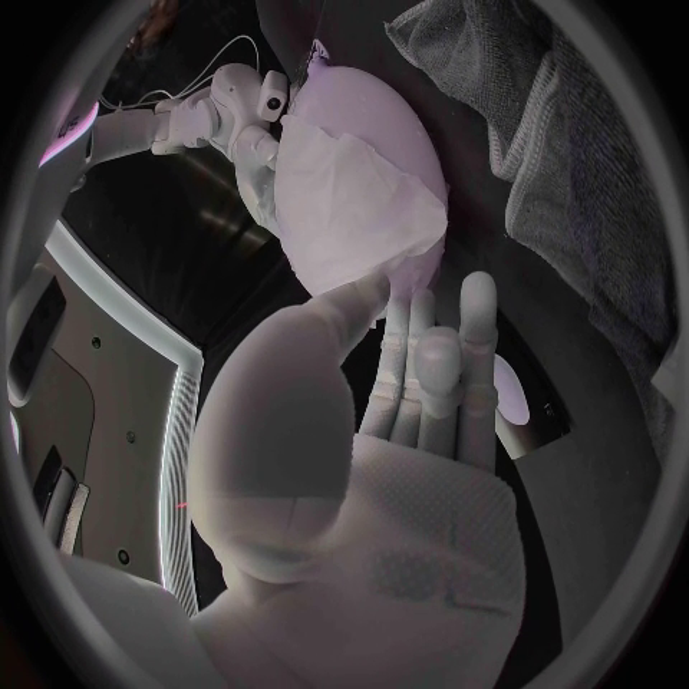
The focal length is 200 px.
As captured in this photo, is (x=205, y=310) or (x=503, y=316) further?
(x=205, y=310)

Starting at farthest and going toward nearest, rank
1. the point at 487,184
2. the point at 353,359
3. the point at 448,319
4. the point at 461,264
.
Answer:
the point at 353,359
the point at 448,319
the point at 461,264
the point at 487,184

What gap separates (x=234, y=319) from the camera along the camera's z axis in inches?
47.22

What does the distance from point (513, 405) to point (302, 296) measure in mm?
955

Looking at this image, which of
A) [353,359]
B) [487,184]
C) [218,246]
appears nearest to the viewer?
[487,184]

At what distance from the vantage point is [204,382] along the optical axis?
3.836 feet

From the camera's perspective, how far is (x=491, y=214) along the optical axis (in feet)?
0.347

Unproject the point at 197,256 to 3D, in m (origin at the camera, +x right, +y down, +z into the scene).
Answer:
(-0.900, -0.427, 0.919)

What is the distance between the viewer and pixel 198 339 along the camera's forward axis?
1269 mm

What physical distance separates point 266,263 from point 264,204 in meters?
1.012

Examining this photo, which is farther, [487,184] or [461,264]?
[461,264]

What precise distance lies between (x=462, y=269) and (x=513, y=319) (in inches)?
2.80

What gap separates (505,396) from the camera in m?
0.177

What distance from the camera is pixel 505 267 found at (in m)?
0.115

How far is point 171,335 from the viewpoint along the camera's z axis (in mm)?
1101

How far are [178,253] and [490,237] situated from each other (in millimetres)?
1397

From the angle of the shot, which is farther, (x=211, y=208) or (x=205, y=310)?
(x=205, y=310)

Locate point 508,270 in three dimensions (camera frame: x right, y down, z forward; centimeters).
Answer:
(12.2, -4.5, 11.4)

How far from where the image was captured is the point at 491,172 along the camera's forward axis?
8.6cm

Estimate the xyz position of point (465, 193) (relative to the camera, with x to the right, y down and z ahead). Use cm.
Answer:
(9.4, -9.7, 12.0)

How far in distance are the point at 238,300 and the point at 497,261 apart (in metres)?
1.387

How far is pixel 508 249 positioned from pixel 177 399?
157.6cm

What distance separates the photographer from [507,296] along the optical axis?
0.127 m
